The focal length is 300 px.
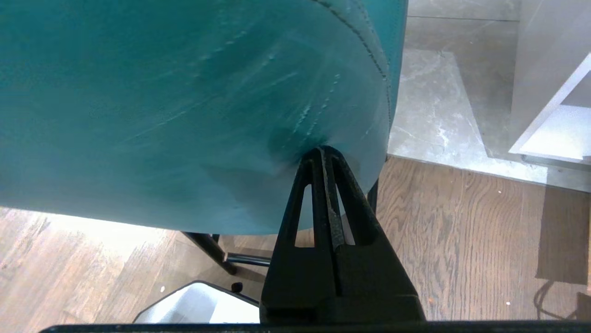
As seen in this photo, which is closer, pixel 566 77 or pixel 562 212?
pixel 566 77

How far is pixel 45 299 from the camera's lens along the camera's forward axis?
932 mm

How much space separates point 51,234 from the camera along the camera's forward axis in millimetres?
1035

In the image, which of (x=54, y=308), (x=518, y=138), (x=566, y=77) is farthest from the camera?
(x=54, y=308)

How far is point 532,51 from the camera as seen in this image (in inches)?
27.29

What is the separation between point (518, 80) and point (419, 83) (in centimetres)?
28.9

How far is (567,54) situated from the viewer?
0.51 metres

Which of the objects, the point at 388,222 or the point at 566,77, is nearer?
the point at 566,77

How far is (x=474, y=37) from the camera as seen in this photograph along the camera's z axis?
1025mm

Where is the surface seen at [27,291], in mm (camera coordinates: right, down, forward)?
(-881, 404, 961)

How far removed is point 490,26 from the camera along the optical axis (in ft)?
3.39

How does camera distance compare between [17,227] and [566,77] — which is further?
[17,227]

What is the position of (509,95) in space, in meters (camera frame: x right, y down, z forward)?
(0.642, -0.216, 0.891)

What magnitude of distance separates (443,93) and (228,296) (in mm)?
858

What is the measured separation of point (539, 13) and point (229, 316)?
0.97 metres

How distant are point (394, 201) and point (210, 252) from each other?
1.630ft

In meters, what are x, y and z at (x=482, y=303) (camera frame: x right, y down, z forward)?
(0.422, 0.308, 0.670)

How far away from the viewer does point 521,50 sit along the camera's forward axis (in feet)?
2.60

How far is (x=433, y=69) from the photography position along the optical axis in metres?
1.00

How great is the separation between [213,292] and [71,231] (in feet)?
2.50

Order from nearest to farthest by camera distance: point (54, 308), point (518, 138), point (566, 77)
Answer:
point (566, 77)
point (518, 138)
point (54, 308)

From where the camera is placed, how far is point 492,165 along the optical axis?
2.640 ft

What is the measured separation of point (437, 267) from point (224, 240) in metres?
0.58
